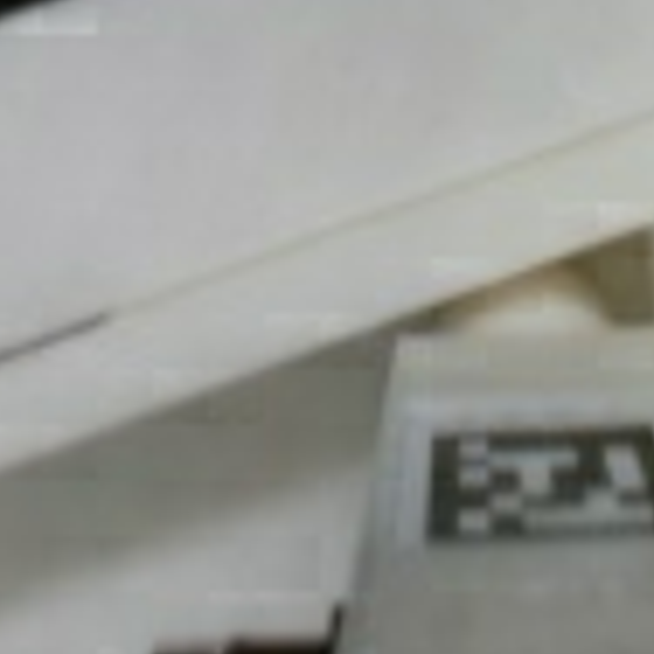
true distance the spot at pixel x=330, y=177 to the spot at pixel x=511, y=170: 2.0 centimetres.
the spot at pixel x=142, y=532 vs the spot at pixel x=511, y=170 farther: The spot at pixel x=142, y=532.
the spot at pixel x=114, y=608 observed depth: 16.1 centimetres.
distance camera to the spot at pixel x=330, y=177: 12.2 centimetres.
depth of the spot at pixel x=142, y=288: 12.6 centimetres.
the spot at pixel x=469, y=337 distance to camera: 12.5 centimetres.
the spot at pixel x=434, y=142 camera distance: 11.9 centimetres.
